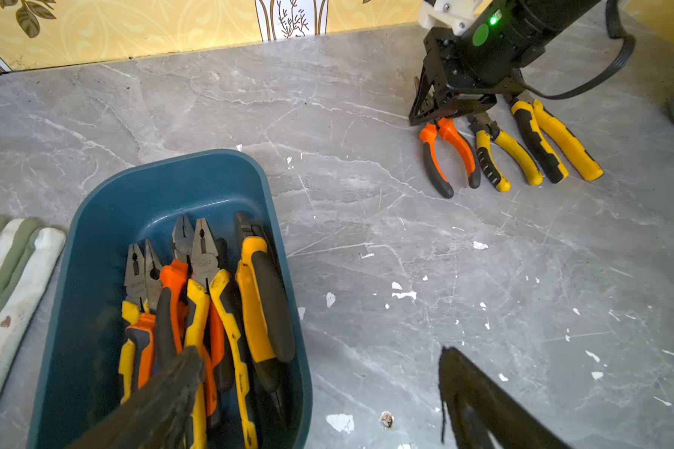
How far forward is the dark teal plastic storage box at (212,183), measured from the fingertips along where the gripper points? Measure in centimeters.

approximately 19.1 cm

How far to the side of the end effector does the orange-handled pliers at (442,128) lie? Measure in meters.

0.158 m right

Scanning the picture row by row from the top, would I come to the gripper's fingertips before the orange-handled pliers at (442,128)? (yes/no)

no

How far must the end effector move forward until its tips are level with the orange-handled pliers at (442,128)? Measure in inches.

approximately 10.4 in

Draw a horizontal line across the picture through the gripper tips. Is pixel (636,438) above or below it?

below

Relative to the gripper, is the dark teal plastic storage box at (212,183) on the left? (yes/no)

yes

